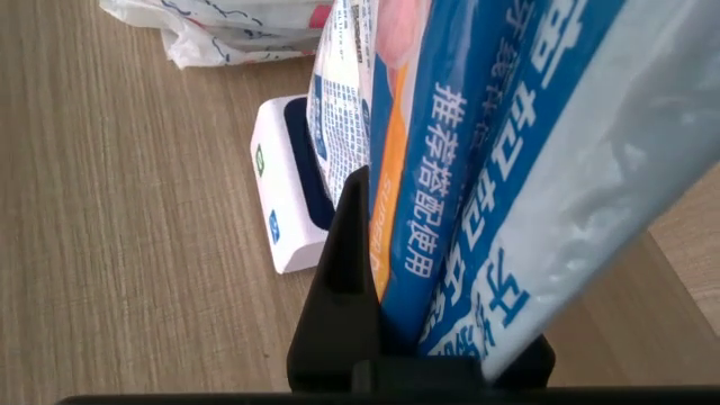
Is the separation between the surface at (197,224) and the camera under 9 centimeters? Answer in JSON.

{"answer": false}

how far the surface at (702,286) from the surface at (149,207)
(in cm) Answer in JSON.

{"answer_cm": 39.9}

The surface at (702,286) is less than 60 centimeters from camera, true? Answer in JSON.

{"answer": true}

How far do you reckon the surface at (466,275) is from the surface at (197,224)? (in cm) Answer in JSON.

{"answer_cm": 18.3}

How far back from the lens is the surface at (149,207)? (in cm) Answer in JSON.

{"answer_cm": 20.7}

Check whether the distance from the camera to the surface at (214,183) is below 10 centimeters. Answer in JSON.

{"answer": false}

How far is the surface at (83,286) from where the picture was taken? (in cm) Answer in JSON.

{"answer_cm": 18.2}

